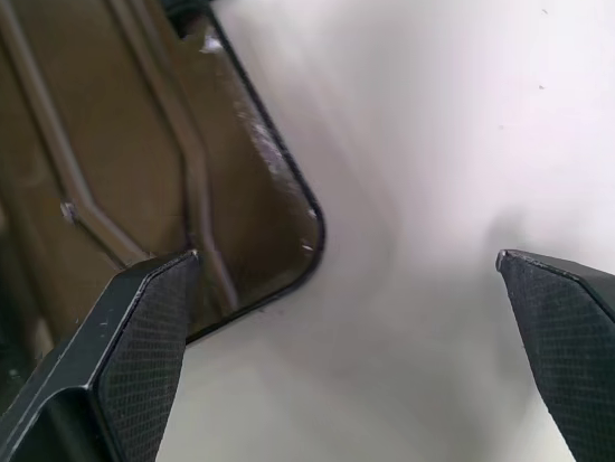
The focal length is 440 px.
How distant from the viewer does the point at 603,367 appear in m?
0.067

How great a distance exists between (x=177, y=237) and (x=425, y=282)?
0.201 ft

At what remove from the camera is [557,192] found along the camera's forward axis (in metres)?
0.111

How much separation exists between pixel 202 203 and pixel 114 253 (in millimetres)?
24

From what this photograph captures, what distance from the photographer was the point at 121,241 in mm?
101

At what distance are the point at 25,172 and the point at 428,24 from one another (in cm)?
11.4

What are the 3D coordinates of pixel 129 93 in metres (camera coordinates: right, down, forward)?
(-0.047, -0.036, 0.114)

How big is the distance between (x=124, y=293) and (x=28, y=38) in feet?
0.292

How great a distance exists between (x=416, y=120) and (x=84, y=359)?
0.307ft

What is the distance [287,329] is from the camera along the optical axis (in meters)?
0.105

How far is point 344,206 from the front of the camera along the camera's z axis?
110mm

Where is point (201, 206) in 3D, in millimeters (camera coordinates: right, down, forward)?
(-26, -6, 109)

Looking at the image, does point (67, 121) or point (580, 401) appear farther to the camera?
point (67, 121)

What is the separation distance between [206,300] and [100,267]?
2.5cm

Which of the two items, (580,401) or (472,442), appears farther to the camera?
(472,442)

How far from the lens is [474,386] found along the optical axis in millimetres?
102

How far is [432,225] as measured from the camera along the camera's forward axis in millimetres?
110

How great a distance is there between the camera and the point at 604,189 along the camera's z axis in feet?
0.362

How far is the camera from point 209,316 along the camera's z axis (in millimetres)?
106

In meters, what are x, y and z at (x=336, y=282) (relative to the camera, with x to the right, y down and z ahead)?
(0.007, 0.012, 0.107)
